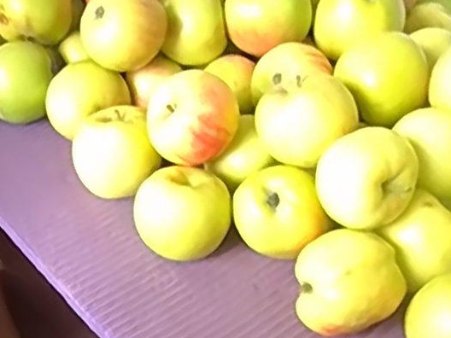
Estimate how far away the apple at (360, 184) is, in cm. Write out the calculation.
Edge pixels: (315, 177), (418, 177)
True span ≈ 6.4 cm
Apparent span = 418 - 315 = 103 px
Focal length ≈ 640 px
Depth = focal length × true span / apparent span = 640 × 6.4 / 103 = 39.8 cm
